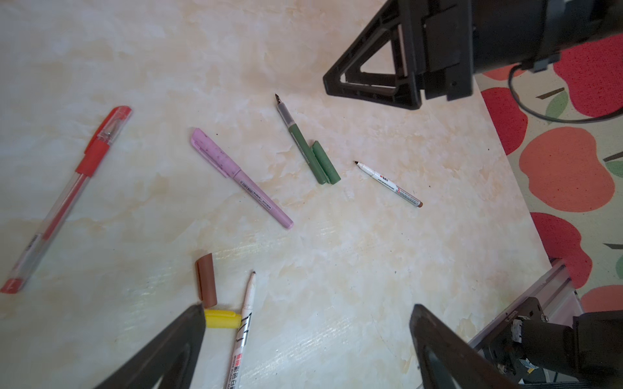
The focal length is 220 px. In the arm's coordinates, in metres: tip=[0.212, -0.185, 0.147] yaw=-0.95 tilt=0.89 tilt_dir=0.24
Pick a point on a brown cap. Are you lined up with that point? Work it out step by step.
Brown cap: pixel (206, 281)
Going straight down, the gripper lands at: (246, 291)
Gap right in the picture ≈ -0.035 m
Gap up in the picture ≈ 0.009 m
Picture right, in the arm's axes = (cos(yaw), sin(yaw)) = (cos(-0.95), sin(-0.95)) = (0.582, -0.813)
Picture up, in the arm's axes = (-sin(yaw), cos(yaw)) = (0.813, 0.582)
Move = gap right · picture right + gap up · picture up = -0.035 · (0.582, -0.813) + 0.009 · (0.813, 0.582) = (-0.013, 0.034) m
Target = tip + move = (0.212, -0.185) + (-0.013, 0.034) = (0.199, -0.151) m
Length of the move = √((-0.013)² + 0.034²) = 0.036 m
Lined up (within 0.02 m)? 0.036 ≥ 0.02, so no
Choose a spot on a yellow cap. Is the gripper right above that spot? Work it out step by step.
Yellow cap: pixel (221, 318)
Going straight down, the gripper lands at: (246, 291)
Gap right in the picture ≈ -0.021 m
Gap up in the picture ≈ -0.018 m
Picture right, in the arm's axes = (cos(yaw), sin(yaw)) = (cos(-0.95), sin(-0.95)) = (0.582, -0.813)
Picture up, in the arm's axes = (-sin(yaw), cos(yaw)) = (0.813, 0.582)
Move = gap right · picture right + gap up · picture up = -0.021 · (0.582, -0.813) + (-0.018) · (0.813, 0.582) = (-0.027, 0.007) m
Target = tip + move = (0.212, -0.185) + (-0.027, 0.007) = (0.185, -0.178) m
Length of the move = √((-0.027)² + 0.007²) = 0.028 m
Lined up (within 0.02 m)? 0.028 ≥ 0.02, so no
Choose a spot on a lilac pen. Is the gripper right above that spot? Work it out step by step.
Lilac pen: pixel (236, 175)
Going straight down, the gripper lands at: (246, 291)
Gap right in the picture ≈ -0.020 m
Gap up in the picture ≈ 0.106 m
Picture right, in the arm's axes = (cos(yaw), sin(yaw)) = (cos(-0.95), sin(-0.95)) = (0.582, -0.813)
Picture up, in the arm's axes = (-sin(yaw), cos(yaw)) = (0.813, 0.582)
Move = gap right · picture right + gap up · picture up = -0.020 · (0.582, -0.813) + 0.106 · (0.813, 0.582) = (0.075, 0.078) m
Target = tip + move = (0.212, -0.185) + (0.075, 0.078) = (0.287, -0.107) m
Length of the move = √(0.075² + 0.078²) = 0.108 m
Lined up (within 0.02 m)? 0.108 ≥ 0.02, so no
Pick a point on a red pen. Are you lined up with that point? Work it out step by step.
Red pen: pixel (67, 188)
Going straight down, the gripper lands at: (246, 291)
Gap right in the picture ≈ -0.147 m
Gap up in the picture ≈ 0.077 m
Picture right, in the arm's axes = (cos(yaw), sin(yaw)) = (cos(-0.95), sin(-0.95)) = (0.582, -0.813)
Picture up, in the arm's axes = (-sin(yaw), cos(yaw)) = (0.813, 0.582)
Move = gap right · picture right + gap up · picture up = -0.147 · (0.582, -0.813) + 0.077 · (0.813, 0.582) = (-0.023, 0.164) m
Target = tip + move = (0.212, -0.185) + (-0.023, 0.164) = (0.189, -0.021) m
Length of the move = √((-0.023)² + 0.164²) = 0.166 m
Lined up (within 0.02 m)? 0.166 ≥ 0.02, so no
